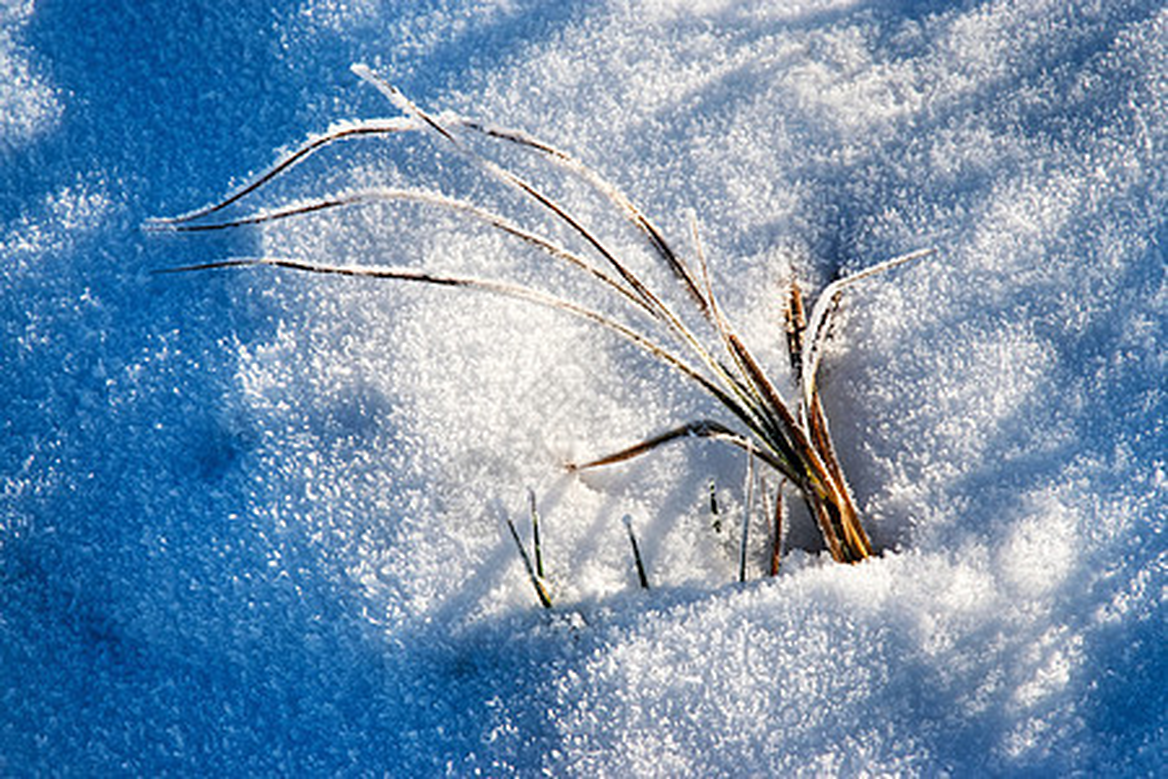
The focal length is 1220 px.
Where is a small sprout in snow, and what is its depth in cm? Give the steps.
Position in the image: (595, 260)
Endpoints: (307, 144), (868, 541)
Apparent size = sqrt((868 - 307)^2 + (541 - 144)^2) = 687 px
True size ≈ 18.0 cm
Distance = focal length * true size / apparent size = 1220 * 18.0 / 687 = 32.0 cm
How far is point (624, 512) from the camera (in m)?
0.321
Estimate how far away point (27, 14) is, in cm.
36.1
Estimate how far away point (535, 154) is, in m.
0.347
